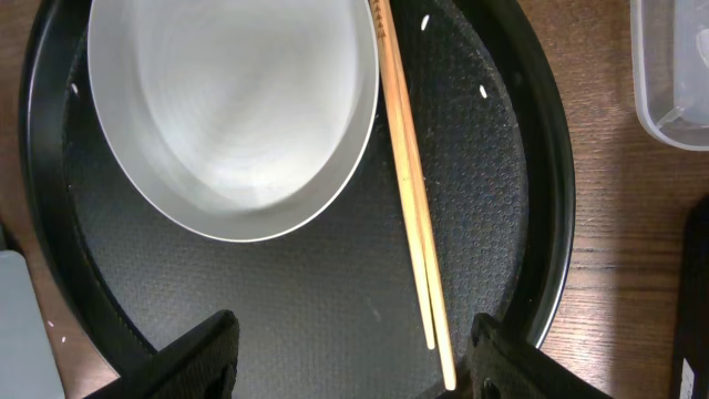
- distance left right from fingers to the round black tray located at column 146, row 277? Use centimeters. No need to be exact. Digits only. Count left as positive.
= 16
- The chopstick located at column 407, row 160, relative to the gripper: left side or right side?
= right
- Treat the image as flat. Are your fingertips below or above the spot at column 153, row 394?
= above
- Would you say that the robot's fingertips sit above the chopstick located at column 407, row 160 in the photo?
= no
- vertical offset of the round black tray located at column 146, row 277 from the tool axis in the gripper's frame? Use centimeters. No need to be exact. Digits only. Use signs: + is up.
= -10
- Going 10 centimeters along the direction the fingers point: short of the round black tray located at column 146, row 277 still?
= yes
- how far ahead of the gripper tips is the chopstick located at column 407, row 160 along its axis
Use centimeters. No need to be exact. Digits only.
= 10
